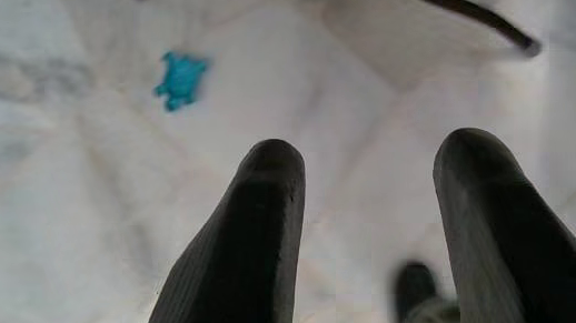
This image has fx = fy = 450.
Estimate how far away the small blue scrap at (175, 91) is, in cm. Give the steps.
Physical size ≈ 9.6 cm
Edges: (169, 111), (187, 54)
Size in the image = √((187 − 169)² + (111 − 54)²) = 60 px
Depth = focal length × physical size ÷ size in the image = 450 × 9.6 ÷ 60 = 72.0 cm
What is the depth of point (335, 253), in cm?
66.3
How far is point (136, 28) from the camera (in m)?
0.74
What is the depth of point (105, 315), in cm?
67.5
